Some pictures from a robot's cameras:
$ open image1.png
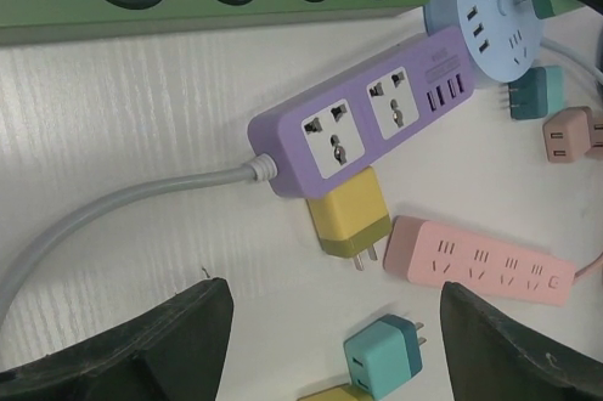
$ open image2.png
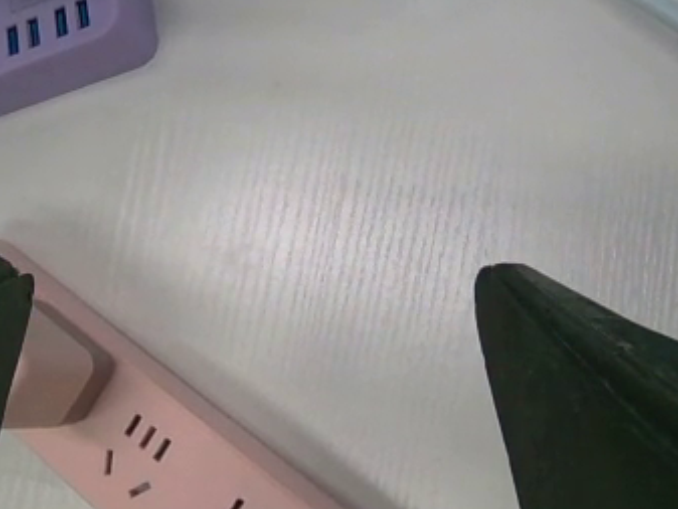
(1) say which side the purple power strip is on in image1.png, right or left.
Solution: right
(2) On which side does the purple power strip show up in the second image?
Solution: left
